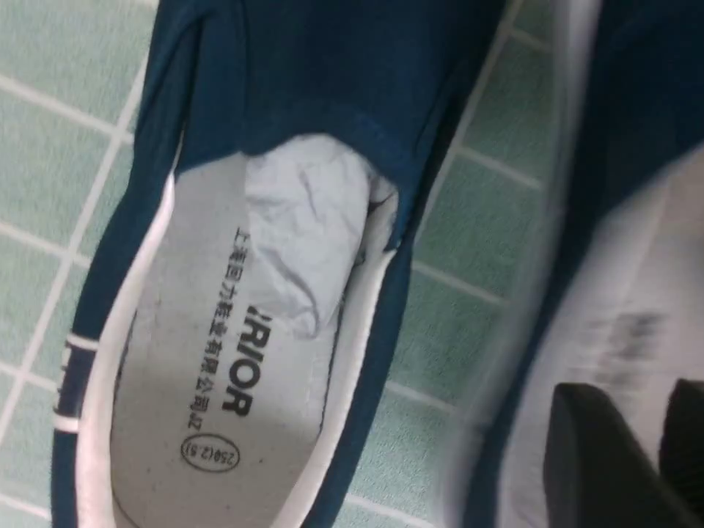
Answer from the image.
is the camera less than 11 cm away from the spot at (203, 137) no
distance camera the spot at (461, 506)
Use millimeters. Estimated at 228 mm.
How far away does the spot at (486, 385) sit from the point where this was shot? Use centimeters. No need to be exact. The camera is 23 cm from the spot at (486, 385).
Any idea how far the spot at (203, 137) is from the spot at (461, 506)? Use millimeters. I'd say 152 mm.
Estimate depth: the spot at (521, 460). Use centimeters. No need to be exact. I'd estimate 23 cm.
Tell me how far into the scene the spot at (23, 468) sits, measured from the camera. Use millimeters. It's 219 mm away.
